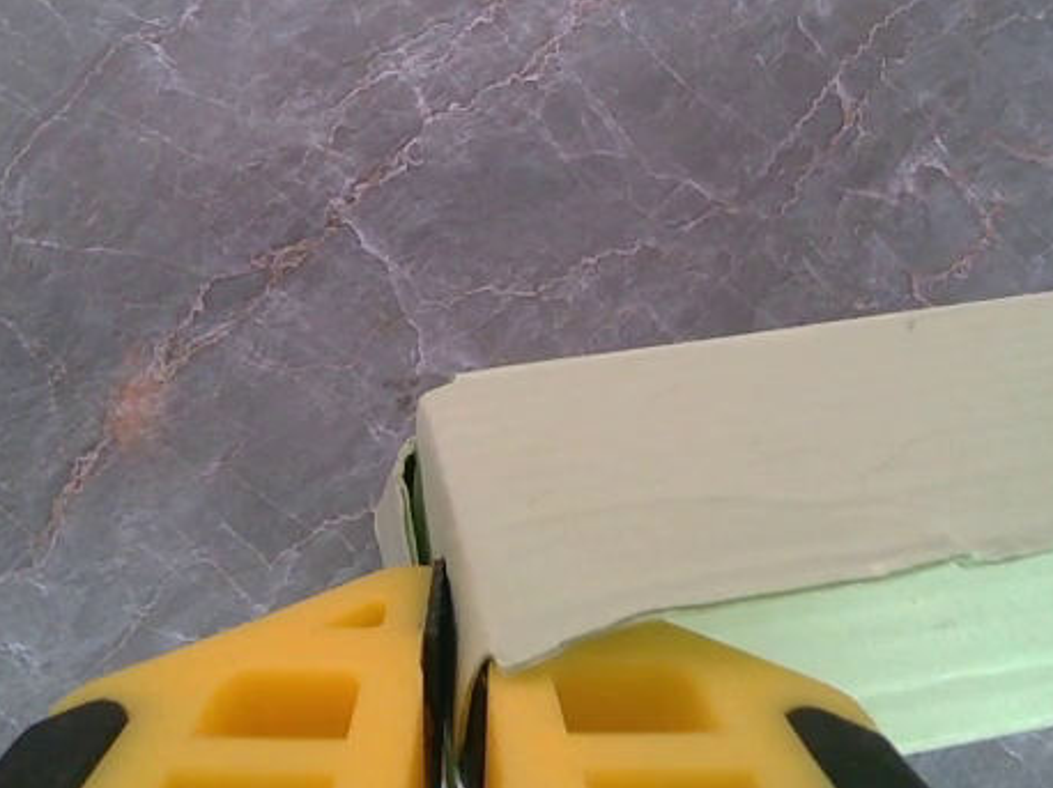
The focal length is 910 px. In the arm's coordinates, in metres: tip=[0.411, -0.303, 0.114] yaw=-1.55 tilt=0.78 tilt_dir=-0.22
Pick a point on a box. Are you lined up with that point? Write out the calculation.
Box: pixel (798, 458)
Where the gripper would land if lowered vertically: (352, 582)
Offset right in the picture ≈ 0.029 m
Offset up in the picture ≈ 0.013 m
Picture right, in the arm's axes = (cos(yaw), sin(yaw)) = (cos(-1.55), sin(-1.55)) = (0.021, -1.000)
Picture up, in the arm's axes = (-sin(yaw), cos(yaw)) = (1.000, 0.021)
Move = offset right * picture right + offset up * picture up = 0.029 * (0.021, -1.000) + 0.013 * (1.000, 0.021) = (0.014, -0.029) m
Target = tip + move = (0.411, -0.303) + (0.014, -0.029) = (0.425, -0.332) m
Distance to move = sqrt(0.014^2 + (-0.029)^2) = 0.032 m
Lined up (within 0.02 m)? 0.032 >= 0.02, so no
